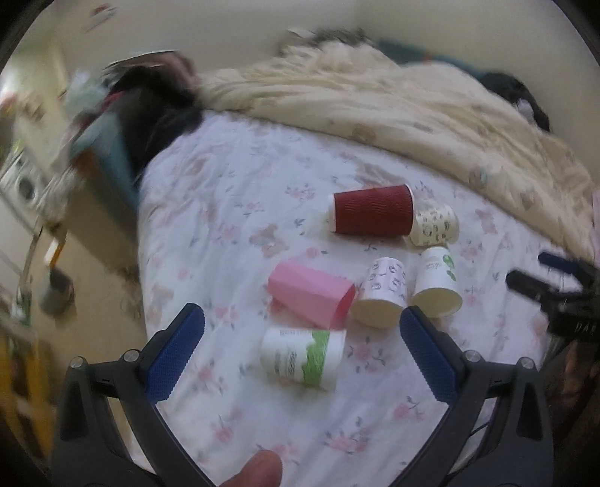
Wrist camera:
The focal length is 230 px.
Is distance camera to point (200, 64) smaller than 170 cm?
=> Yes
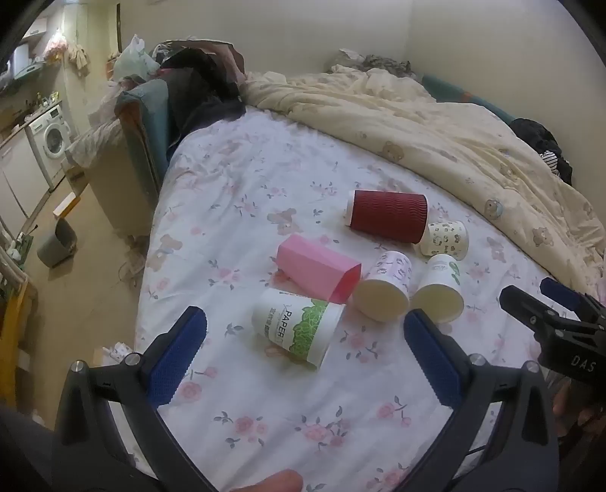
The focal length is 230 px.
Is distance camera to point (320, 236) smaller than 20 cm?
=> No
